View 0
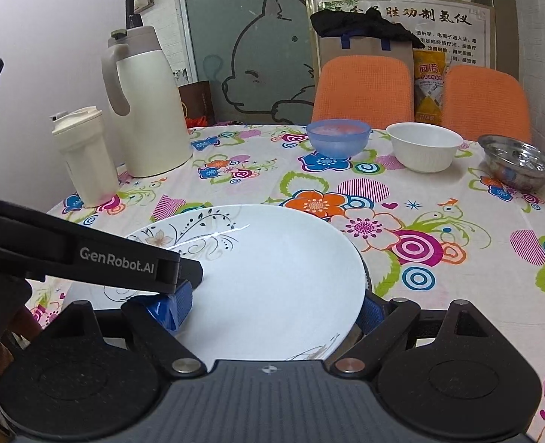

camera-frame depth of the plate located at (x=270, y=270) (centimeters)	16.6
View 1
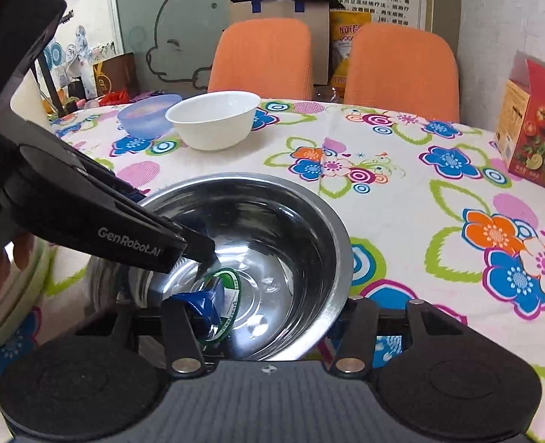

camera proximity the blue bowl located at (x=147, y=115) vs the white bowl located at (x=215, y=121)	white bowl
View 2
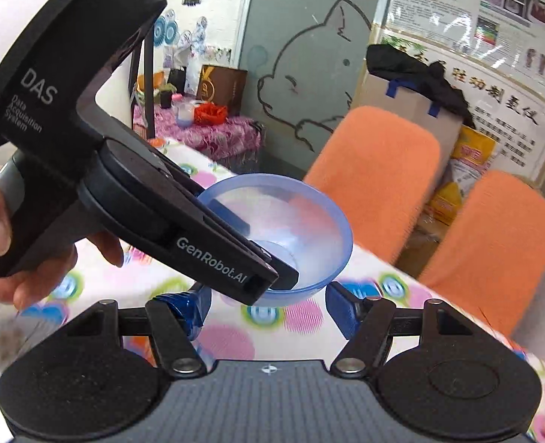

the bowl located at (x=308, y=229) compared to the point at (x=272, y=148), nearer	bowl located at (x=308, y=229)
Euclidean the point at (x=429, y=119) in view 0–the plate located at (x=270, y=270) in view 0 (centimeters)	121.2
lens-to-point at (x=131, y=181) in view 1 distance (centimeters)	27.7
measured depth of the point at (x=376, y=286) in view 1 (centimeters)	16.6
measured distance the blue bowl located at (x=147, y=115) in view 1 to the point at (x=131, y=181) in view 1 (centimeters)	10.0
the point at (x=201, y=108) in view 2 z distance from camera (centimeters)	139.4
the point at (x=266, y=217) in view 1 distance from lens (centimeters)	16.3
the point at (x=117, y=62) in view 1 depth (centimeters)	127.1
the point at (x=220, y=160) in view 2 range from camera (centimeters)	136.7
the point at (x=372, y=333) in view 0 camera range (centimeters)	7.1
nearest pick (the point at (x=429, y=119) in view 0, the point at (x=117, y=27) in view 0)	point at (x=117, y=27) in view 0
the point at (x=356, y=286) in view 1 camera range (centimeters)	16.8
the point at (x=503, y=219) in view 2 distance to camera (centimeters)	58.4
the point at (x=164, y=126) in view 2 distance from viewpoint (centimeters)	132.0
